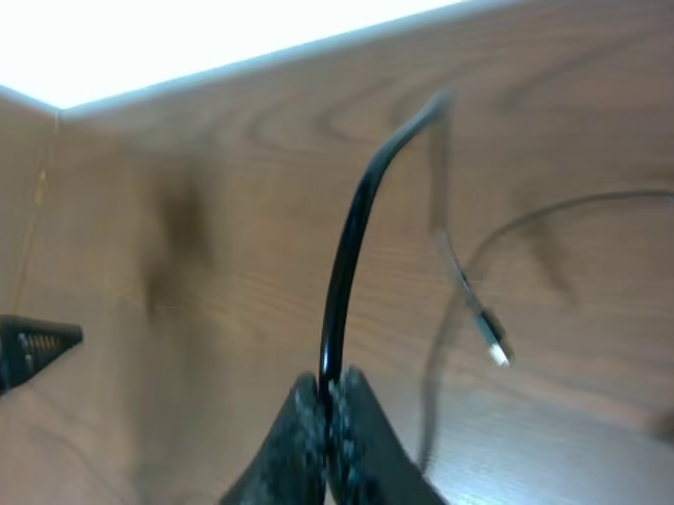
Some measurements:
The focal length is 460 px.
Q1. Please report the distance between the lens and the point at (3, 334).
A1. 40 cm

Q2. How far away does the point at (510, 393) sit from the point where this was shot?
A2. 35 cm

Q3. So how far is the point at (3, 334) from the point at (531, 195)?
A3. 47 cm

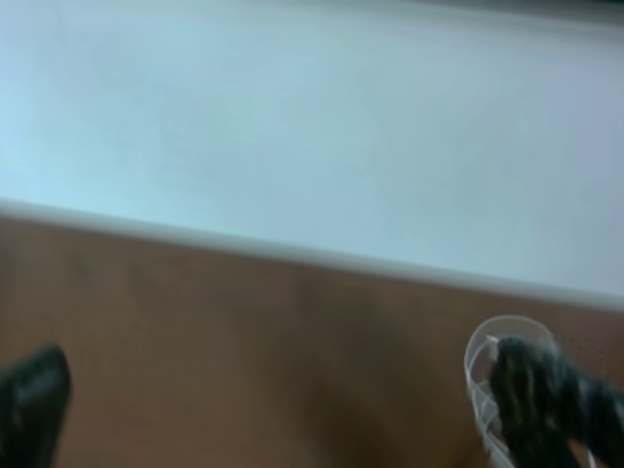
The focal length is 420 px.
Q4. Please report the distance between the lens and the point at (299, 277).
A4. 64 cm

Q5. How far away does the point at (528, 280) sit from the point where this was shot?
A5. 69 cm

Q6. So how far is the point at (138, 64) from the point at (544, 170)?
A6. 53 cm

